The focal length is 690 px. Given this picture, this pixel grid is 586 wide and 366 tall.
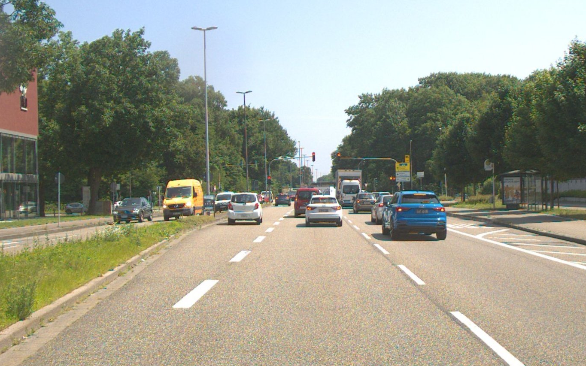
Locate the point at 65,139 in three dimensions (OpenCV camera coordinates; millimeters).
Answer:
(-20061, -3654, 62029)

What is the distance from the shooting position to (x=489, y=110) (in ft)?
156

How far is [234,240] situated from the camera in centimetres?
2260

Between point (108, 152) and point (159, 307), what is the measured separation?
57267mm

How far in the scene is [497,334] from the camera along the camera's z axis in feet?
24.1

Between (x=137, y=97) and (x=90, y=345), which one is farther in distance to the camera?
(x=137, y=97)

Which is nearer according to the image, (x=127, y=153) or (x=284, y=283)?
(x=284, y=283)

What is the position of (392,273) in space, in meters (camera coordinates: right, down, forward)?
(1.88, 1.63, 12.95)

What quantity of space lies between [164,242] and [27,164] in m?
46.8

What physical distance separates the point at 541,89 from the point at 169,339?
37.1 m

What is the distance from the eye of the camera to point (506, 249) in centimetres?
1857

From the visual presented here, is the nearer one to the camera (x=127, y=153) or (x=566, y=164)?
(x=566, y=164)

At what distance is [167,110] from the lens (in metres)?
64.3

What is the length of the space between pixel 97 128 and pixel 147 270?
44.8 metres

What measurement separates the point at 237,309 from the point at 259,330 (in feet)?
4.70

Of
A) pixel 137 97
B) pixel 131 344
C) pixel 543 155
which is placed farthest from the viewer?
pixel 137 97

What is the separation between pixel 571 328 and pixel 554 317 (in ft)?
2.13

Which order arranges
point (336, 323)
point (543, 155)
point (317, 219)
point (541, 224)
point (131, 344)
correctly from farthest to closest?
point (543, 155) > point (317, 219) > point (541, 224) > point (336, 323) > point (131, 344)

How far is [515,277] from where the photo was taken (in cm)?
1235

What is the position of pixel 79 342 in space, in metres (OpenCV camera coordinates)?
(-2.16, 1.54, 7.07)

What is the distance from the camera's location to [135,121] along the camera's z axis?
197 ft

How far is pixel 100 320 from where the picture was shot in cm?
834

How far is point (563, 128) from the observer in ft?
107
